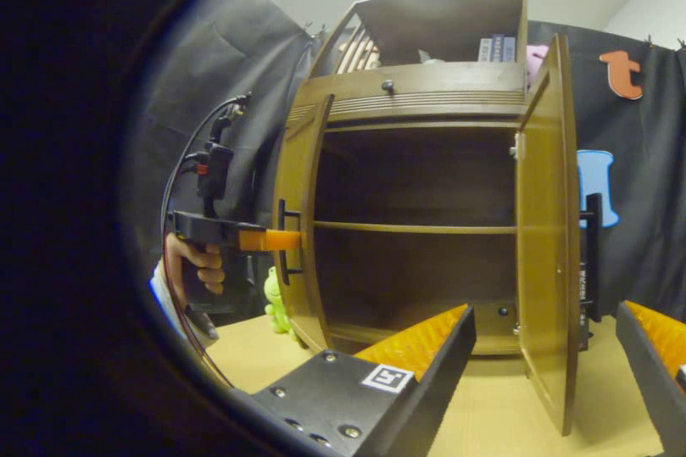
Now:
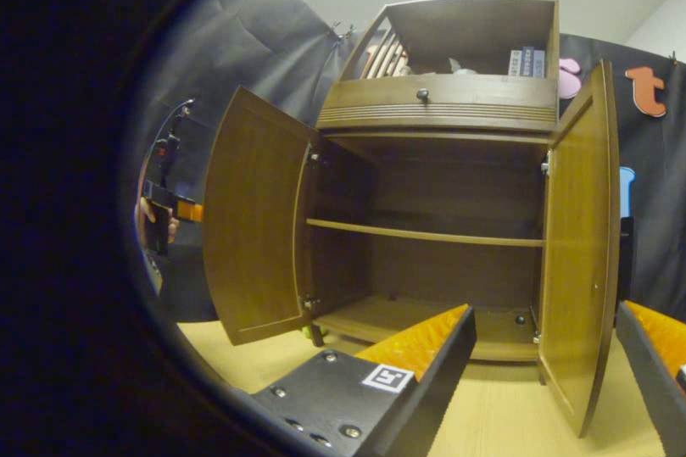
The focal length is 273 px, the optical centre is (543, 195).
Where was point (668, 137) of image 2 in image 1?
[646, 120]
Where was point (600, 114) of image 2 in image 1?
[556, 91]
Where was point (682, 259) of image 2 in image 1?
[666, 243]
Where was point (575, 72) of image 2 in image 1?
[544, 56]
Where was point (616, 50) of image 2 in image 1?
[591, 35]
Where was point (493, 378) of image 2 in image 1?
[481, 373]
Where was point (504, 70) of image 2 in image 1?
[473, 58]
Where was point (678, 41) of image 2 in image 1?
[654, 26]
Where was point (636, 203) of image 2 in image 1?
[616, 186]
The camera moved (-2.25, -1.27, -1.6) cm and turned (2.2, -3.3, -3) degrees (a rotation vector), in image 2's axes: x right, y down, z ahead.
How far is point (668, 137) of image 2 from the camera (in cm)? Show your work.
In image 1: (646, 120)
Lens distortion: too large to triangulate
Depth by eye ≈ 96.5 cm
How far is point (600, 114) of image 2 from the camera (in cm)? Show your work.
In image 1: (556, 91)
Lens distortion: too large to triangulate
Depth by eye ≈ 25.1 cm
